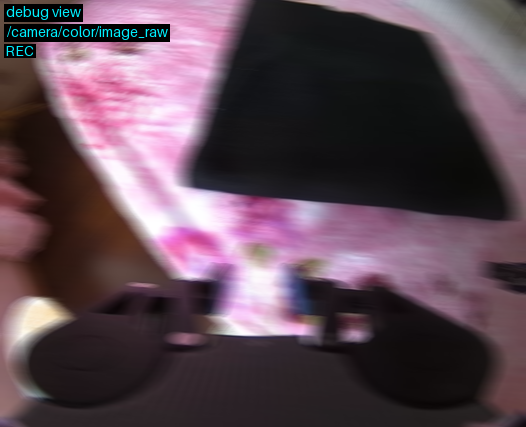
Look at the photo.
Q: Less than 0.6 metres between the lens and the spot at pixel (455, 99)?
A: Yes
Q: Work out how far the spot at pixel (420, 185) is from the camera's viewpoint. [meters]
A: 0.222
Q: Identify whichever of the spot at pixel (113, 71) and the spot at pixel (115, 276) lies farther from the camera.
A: spot at pixel (115, 276)
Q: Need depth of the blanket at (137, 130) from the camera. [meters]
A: 0.246
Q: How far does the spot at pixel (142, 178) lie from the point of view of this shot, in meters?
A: 0.229
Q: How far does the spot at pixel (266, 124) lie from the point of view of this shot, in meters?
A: 0.233
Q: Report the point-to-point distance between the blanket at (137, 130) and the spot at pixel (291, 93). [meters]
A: 0.176
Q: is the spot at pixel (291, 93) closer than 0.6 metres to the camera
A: Yes
